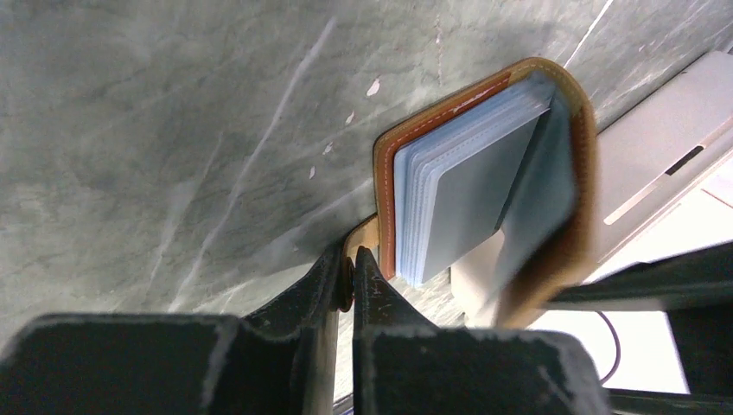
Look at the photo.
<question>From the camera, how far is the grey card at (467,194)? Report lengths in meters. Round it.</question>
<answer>approximately 0.14 m</answer>
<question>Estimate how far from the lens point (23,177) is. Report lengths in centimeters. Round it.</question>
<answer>approximately 7 cm</answer>
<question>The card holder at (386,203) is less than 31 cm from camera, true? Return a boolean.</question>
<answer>true</answer>
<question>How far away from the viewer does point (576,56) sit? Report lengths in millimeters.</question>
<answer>approximately 157 mm</answer>
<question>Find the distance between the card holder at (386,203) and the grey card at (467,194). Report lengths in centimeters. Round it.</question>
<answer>approximately 3 cm</answer>
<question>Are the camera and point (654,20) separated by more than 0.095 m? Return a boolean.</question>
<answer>true</answer>
